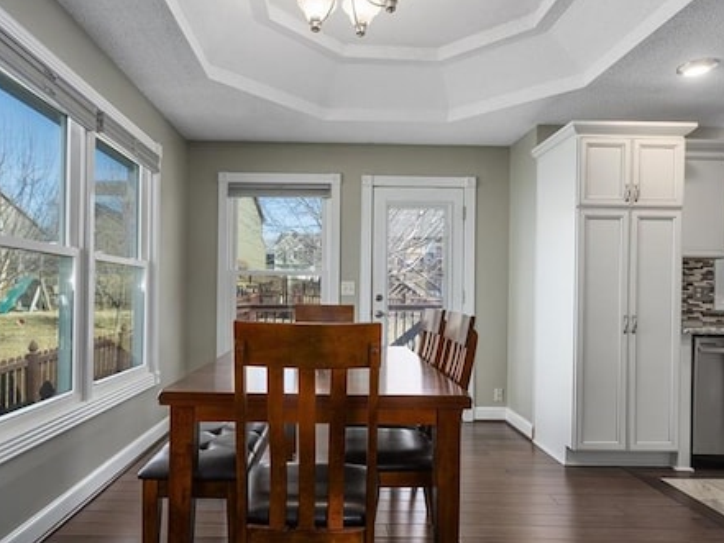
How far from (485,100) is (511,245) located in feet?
4.32

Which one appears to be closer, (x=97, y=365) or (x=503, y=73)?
(x=97, y=365)

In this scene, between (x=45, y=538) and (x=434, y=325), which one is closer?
(x=45, y=538)

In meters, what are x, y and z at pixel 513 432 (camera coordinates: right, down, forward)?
(1.17, 1.25, 4.25)

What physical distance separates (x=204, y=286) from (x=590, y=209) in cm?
298

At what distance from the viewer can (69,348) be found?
2.65 m

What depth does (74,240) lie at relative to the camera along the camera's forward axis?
263 centimetres

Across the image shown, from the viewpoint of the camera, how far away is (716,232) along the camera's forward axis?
12.2 ft

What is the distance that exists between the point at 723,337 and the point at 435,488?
2.66 m

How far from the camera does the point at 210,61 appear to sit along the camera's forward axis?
10.4ft

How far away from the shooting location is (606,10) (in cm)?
283

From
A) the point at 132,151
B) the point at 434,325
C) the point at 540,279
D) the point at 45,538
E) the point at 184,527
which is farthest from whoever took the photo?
the point at 540,279

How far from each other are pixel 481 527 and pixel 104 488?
195 cm

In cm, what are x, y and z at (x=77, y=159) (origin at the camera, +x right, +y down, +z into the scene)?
(-137, -54, 265)

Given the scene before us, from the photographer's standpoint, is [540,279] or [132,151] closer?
[132,151]

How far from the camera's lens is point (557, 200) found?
3.71m

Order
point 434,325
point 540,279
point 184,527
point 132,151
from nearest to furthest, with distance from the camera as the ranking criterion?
point 184,527, point 434,325, point 132,151, point 540,279

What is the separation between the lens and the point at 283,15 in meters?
3.13

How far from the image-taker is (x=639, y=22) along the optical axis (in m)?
2.75

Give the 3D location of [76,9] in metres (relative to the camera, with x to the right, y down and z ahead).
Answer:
(-1.26, -1.16, 2.44)

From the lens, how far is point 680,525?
2.56 m

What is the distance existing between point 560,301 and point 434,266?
127cm

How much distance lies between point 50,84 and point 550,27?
258 cm
